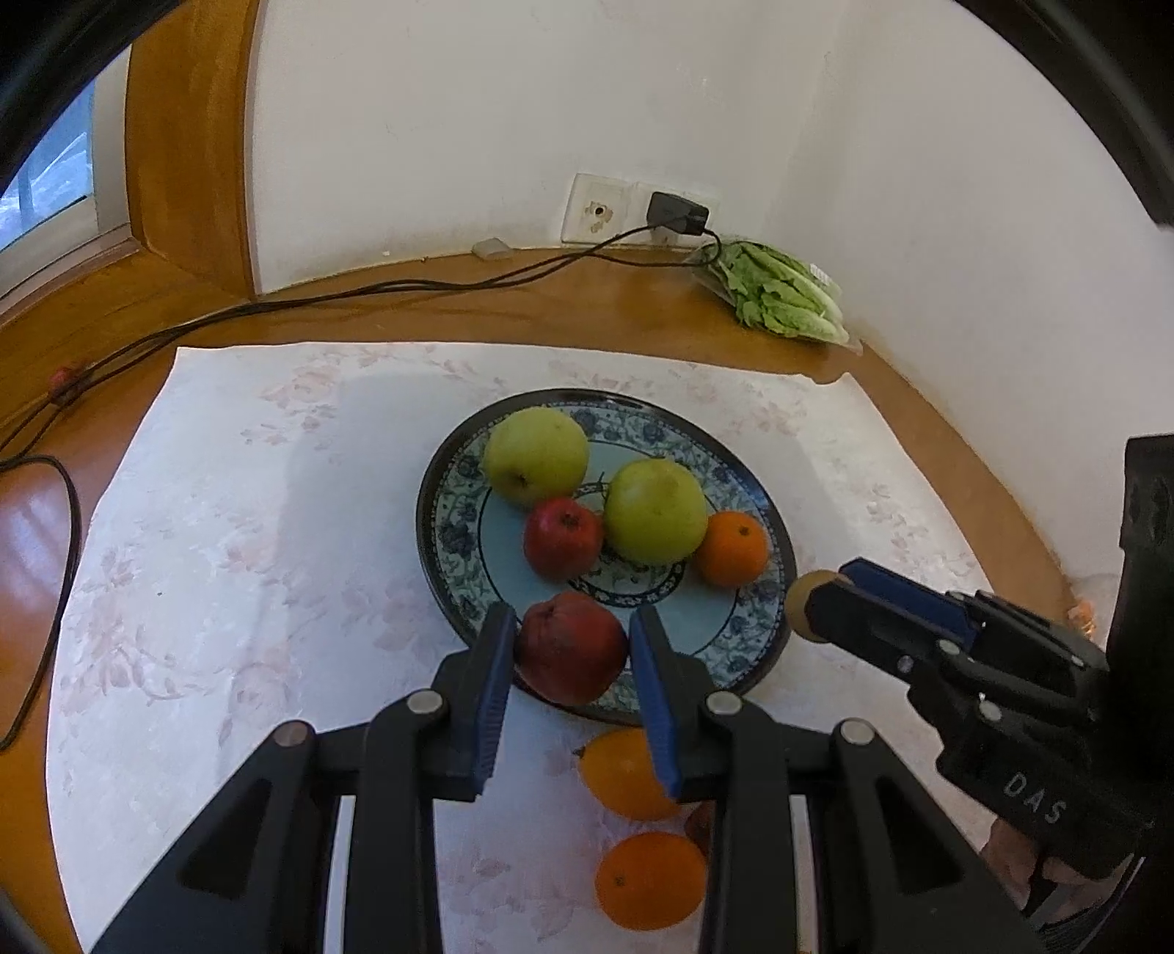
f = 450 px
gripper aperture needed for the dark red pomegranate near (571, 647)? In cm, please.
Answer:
The dark red pomegranate near (571, 647): about 3.1 centimeters.
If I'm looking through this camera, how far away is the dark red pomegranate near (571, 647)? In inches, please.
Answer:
4.4 inches.
